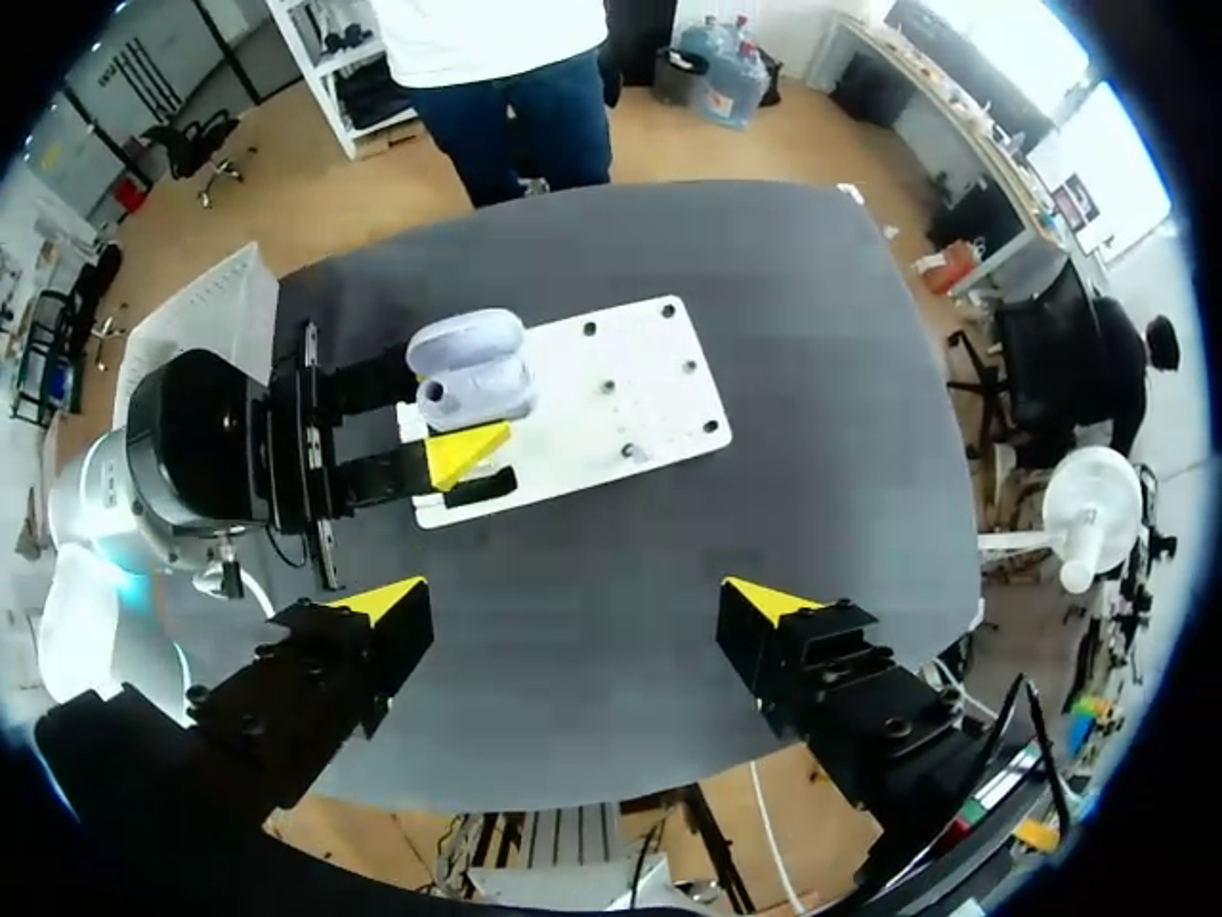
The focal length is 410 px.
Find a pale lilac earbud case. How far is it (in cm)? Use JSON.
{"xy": [466, 365], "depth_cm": 15.4}
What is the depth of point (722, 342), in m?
0.384
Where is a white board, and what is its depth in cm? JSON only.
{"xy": [631, 409], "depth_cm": 36.2}
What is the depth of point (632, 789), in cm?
30.1
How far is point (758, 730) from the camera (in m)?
0.315
